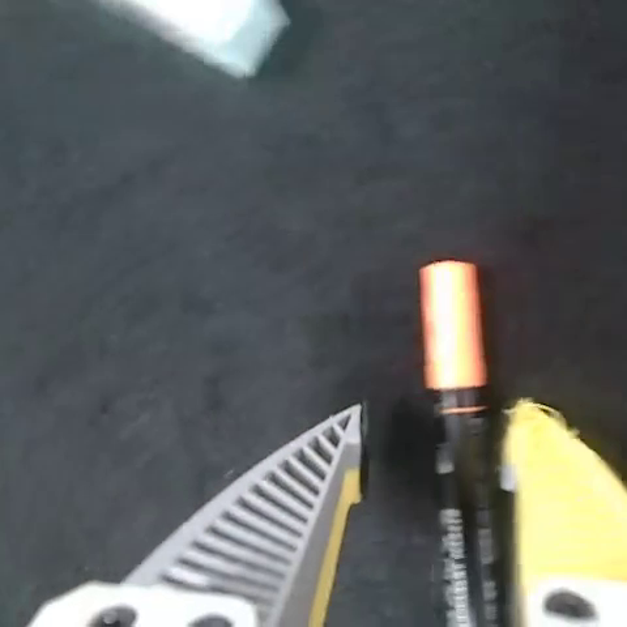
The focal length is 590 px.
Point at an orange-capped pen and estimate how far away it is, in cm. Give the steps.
Pixel: (452, 328)
Edge pixels: (437, 446), (487, 442)
Span in the image = sqrt((487 - 437)^2 + (446 - 442)^2) = 50 px
Physical span ≈ 1.0 cm
Distance = focal length * physical span / span in the image = 590 * 1.0 / 50 = 11.8 cm
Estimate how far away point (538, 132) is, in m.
0.133
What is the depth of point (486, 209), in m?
0.133
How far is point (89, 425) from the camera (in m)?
0.143
